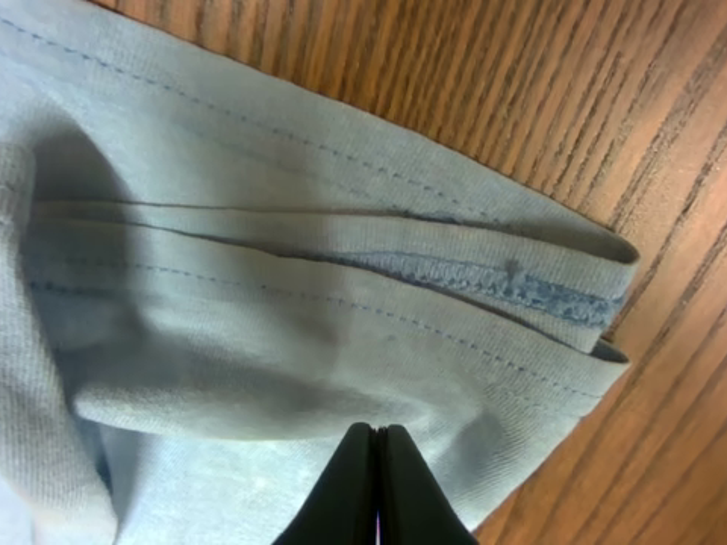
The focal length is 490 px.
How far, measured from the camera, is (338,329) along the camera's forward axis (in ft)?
0.382

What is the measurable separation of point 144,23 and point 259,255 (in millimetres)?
49

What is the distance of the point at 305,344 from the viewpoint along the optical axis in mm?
118

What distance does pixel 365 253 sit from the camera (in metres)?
0.109

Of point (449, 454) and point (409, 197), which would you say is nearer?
point (409, 197)

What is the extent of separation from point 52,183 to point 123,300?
2.9cm

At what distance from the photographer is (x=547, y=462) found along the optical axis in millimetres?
137

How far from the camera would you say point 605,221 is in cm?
10.3

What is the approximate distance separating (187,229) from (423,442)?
0.081 m

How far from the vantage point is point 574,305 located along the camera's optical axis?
11.0 centimetres

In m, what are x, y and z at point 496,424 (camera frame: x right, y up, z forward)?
(0.034, -0.039, 0.125)

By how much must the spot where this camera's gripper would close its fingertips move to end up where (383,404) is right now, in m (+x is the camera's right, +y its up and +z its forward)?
(0.003, 0.001, 0.030)

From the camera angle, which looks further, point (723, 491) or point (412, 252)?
point (723, 491)

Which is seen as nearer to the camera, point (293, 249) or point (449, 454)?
point (293, 249)

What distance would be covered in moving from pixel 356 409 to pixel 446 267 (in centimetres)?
4.5

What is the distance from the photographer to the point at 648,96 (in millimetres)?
91

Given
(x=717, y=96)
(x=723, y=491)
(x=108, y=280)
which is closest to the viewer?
(x=717, y=96)

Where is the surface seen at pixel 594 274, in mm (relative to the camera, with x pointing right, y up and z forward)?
(51, -1, 107)

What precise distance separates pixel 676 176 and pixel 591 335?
3.9cm

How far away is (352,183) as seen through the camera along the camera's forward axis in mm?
102

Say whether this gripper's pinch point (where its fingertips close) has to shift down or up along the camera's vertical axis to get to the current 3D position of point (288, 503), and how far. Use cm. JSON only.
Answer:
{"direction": "down", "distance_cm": 3.3}

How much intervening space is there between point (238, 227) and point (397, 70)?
0.047m

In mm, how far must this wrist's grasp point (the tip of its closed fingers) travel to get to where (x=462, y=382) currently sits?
35

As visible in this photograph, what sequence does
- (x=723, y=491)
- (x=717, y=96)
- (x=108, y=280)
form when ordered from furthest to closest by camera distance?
(x=723, y=491) → (x=108, y=280) → (x=717, y=96)

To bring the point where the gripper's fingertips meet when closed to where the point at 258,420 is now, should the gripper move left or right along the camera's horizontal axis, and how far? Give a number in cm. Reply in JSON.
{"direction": "left", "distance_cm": 2.9}

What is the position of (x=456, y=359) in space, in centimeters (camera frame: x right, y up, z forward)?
(2.2, -2.1, 11.8)

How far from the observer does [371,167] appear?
0.100 metres
